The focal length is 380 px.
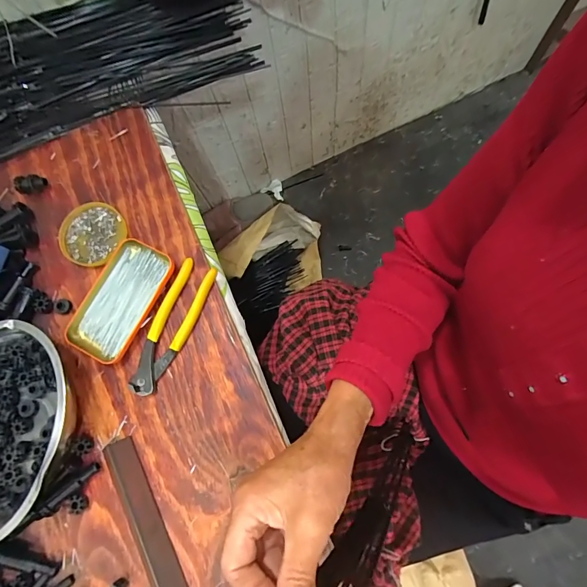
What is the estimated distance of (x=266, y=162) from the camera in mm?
1236

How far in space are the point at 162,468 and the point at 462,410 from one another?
33.3 cm

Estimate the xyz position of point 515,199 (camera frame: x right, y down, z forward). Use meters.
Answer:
(0.138, -0.059, 0.236)

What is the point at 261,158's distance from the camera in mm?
1207

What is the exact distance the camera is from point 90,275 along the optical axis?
1.584ft

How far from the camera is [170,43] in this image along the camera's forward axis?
1.838ft

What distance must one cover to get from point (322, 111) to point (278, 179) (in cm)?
28.5

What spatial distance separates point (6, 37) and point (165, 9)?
230 millimetres

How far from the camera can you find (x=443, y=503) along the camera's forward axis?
551 mm

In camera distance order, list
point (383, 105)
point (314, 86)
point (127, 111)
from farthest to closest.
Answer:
point (383, 105), point (314, 86), point (127, 111)

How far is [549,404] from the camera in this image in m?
0.247

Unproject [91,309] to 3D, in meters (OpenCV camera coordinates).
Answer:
(-0.245, 0.019, 0.461)

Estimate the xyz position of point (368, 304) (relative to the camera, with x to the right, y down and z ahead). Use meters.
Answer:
(0.069, 0.010, 0.350)

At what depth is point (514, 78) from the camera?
4.784 feet

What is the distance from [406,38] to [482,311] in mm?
1056

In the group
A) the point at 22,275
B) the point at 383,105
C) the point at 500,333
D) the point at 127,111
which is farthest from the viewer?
the point at 383,105

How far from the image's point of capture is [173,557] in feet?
1.291

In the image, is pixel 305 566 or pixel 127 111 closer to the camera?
pixel 305 566

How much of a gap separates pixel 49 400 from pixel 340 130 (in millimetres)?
1144

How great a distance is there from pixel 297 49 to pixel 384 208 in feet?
1.960

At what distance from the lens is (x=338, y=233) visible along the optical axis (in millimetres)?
1300

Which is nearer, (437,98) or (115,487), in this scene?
(115,487)

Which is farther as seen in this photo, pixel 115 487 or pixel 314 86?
pixel 314 86
